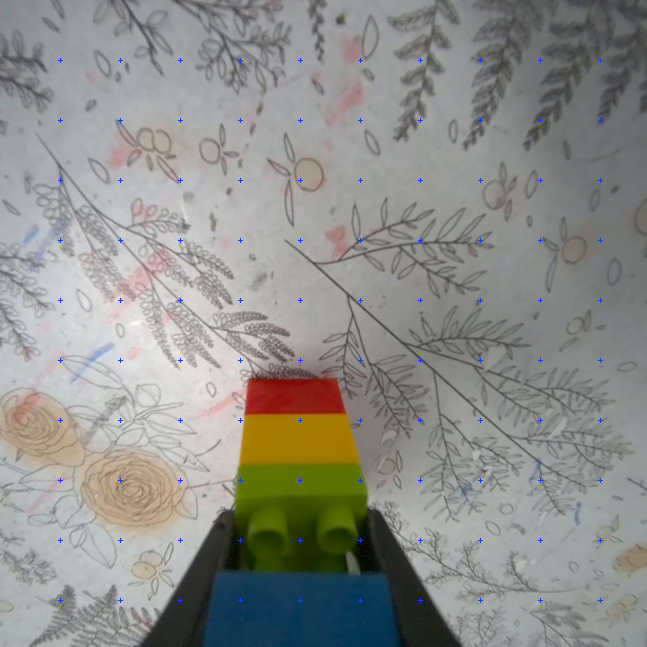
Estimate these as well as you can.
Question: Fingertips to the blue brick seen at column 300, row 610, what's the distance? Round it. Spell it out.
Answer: three centimetres

